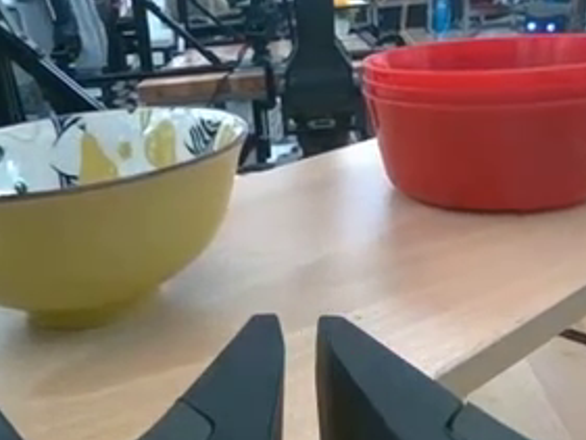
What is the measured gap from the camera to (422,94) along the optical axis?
0.275m

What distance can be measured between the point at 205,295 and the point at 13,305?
66 millimetres

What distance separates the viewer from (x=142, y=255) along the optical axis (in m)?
0.183

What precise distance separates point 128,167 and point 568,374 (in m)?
0.318

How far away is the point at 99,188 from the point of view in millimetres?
163

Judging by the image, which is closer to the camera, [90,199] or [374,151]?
[90,199]

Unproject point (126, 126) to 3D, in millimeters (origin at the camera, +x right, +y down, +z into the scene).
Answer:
(-66, -37, 263)

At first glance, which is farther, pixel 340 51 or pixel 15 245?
pixel 340 51

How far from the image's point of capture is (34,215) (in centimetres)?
16.2

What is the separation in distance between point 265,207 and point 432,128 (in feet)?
0.281

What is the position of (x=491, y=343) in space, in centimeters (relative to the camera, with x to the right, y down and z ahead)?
(5.3, 3.4, 18.8)

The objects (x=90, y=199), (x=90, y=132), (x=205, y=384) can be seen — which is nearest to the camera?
(x=205, y=384)

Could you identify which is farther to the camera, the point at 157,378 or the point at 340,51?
the point at 340,51

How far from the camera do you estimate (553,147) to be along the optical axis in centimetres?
26.6

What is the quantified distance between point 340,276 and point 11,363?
112mm

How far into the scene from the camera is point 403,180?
1.015 feet

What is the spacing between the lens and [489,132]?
26.7 cm

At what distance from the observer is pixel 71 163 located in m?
0.258

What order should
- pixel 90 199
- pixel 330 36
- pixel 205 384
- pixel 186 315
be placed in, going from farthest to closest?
1. pixel 330 36
2. pixel 186 315
3. pixel 90 199
4. pixel 205 384

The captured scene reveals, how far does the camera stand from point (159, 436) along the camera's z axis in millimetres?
66

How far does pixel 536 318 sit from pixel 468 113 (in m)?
0.095

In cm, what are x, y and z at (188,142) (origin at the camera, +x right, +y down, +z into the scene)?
(-3.9, -2.8, 24.9)
